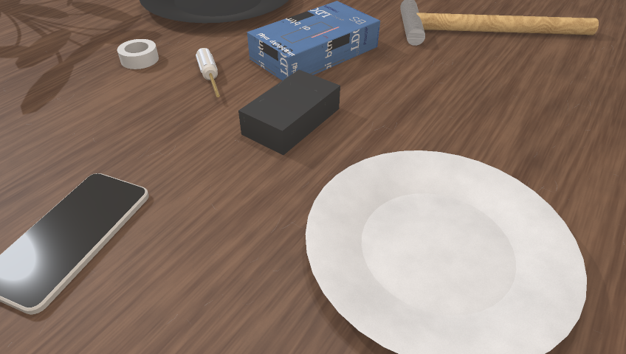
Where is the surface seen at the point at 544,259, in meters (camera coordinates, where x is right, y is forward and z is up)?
(0.193, 0.379, -0.069)

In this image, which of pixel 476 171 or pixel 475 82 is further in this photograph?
pixel 475 82

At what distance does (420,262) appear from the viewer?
38.4 cm

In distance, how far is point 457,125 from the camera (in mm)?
534

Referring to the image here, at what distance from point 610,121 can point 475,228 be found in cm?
27.0

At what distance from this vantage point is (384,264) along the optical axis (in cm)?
38.3

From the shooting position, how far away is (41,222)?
408mm

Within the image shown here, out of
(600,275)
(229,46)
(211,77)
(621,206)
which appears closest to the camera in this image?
(600,275)

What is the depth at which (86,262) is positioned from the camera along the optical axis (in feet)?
1.25

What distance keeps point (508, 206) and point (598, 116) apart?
230mm

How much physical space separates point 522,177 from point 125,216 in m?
0.39

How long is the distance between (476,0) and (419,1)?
4.02 inches

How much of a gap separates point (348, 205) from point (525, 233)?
15.9 cm

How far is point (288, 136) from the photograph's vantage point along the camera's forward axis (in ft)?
1.58

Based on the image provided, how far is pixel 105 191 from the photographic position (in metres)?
0.44

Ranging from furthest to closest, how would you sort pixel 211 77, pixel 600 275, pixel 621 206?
pixel 211 77, pixel 621 206, pixel 600 275

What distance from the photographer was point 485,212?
0.43 meters

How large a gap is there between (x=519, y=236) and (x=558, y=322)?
89 millimetres

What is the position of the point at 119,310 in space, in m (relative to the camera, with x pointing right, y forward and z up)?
(-0.151, 0.354, -0.104)

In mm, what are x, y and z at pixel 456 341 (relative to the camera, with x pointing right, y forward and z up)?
(103, 324, -118)

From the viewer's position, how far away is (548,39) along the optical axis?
69.7 centimetres

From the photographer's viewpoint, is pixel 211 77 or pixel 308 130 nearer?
pixel 308 130
